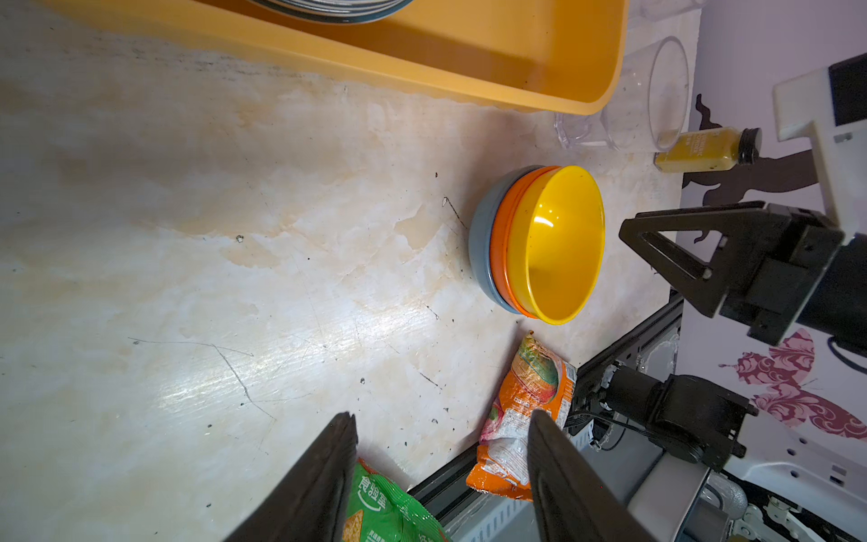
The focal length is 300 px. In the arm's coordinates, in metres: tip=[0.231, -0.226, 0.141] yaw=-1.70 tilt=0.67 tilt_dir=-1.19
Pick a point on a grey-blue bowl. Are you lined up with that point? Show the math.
Grey-blue bowl: pixel (486, 211)
Where the gripper would land if lowered vertically: (318, 314)
Gap right in the image ≈ 0.115 m
Gap up in the image ≈ 0.062 m
Image right, in the arm's axes = (cos(yaw), sin(yaw)) = (cos(-1.70), sin(-1.70)) = (-0.129, -0.992)
Image up, in the arm's axes = (-sin(yaw), cos(yaw)) = (0.992, -0.129)
Move = gap right × image right + gap up × image up = 0.115 × (-0.129, -0.992) + 0.062 × (0.992, -0.129) = (0.047, -0.122) m
Target = tip + move = (0.231, -0.226) + (0.047, -0.122) = (0.278, -0.348) m
Distance to move = √(0.047² + (-0.122)²) = 0.131 m
Lined up (within 0.02 m)? 0.131 ≥ 0.02, so no
